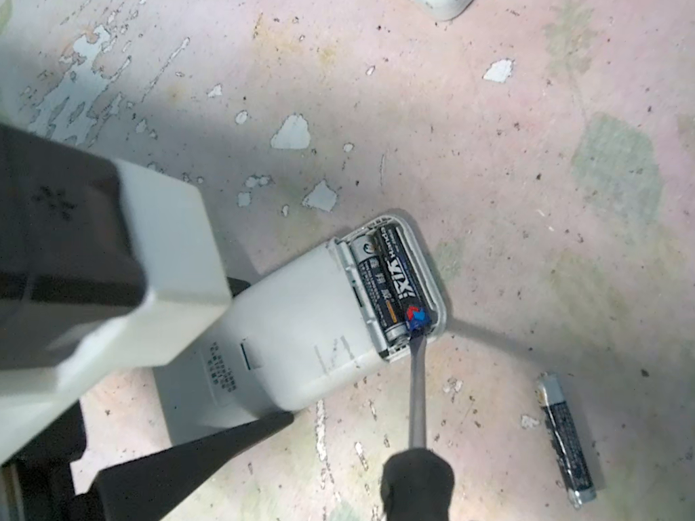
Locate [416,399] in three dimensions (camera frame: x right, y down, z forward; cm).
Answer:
(2.8, 5.1, 17.5)

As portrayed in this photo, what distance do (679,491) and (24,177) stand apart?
0.196 meters

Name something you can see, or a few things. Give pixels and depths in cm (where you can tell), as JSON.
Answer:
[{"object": "screwdriver", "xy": [417, 474]}, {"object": "loose battery", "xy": [565, 438], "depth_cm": 15.1}]

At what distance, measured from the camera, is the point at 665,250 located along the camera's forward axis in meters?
0.157

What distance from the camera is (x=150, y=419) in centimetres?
23.5

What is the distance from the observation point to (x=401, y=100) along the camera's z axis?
21.3 cm

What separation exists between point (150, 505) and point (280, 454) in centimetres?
7.2

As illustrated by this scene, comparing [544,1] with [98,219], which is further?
[544,1]

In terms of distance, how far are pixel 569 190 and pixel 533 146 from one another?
23 mm

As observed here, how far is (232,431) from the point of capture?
17.1 cm

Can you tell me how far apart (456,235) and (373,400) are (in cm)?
7.4

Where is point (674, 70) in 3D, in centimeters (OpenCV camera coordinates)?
(12.8, -7.0, 16.8)

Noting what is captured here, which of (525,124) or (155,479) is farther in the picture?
(525,124)

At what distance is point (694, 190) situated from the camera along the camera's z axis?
0.515 feet

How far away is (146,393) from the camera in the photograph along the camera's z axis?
0.239m

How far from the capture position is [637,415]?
151 millimetres

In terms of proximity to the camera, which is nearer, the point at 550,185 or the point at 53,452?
the point at 53,452

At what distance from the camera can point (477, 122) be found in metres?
0.196
